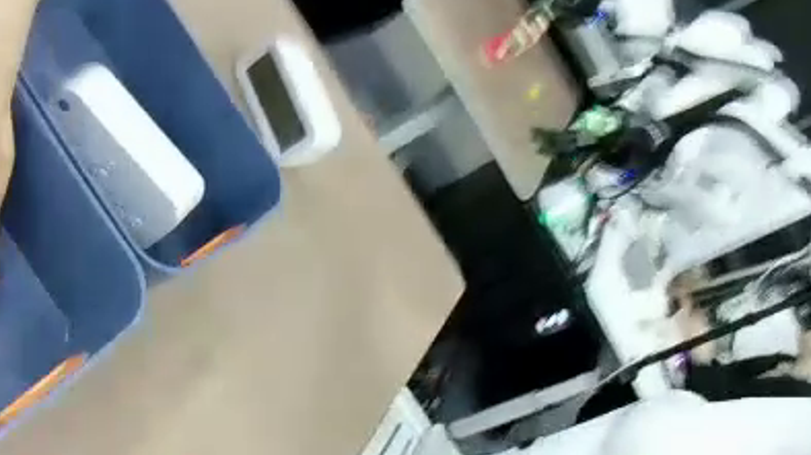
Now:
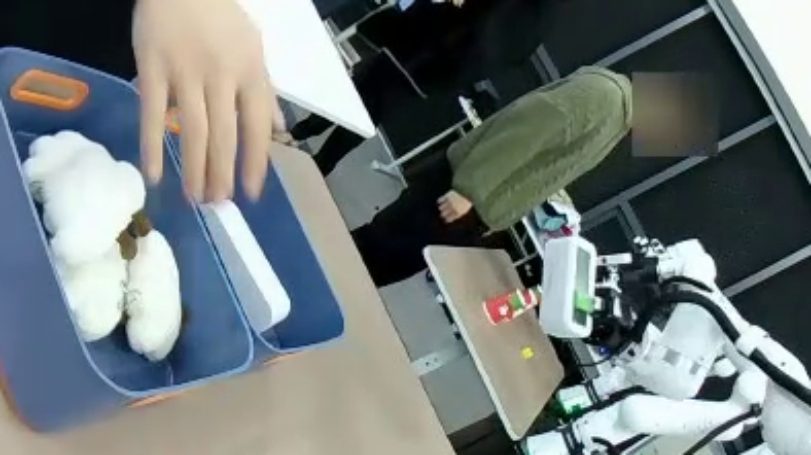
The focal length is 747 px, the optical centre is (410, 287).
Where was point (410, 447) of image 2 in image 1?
[396, 277]
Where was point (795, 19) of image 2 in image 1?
out of view
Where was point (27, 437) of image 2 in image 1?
out of view
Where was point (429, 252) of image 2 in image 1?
out of view
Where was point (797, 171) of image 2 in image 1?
out of view
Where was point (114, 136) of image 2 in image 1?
out of view
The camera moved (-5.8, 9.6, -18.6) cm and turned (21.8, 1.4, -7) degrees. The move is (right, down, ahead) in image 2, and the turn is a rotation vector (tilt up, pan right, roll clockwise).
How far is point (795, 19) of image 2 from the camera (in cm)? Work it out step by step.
Same point in image 1: out of view, so can't triangulate
Estimated depth ≈ 365.6 cm
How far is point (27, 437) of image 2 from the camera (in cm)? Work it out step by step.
Same point in image 1: out of view, so can't triangulate
Estimated depth ≈ 46.4 cm
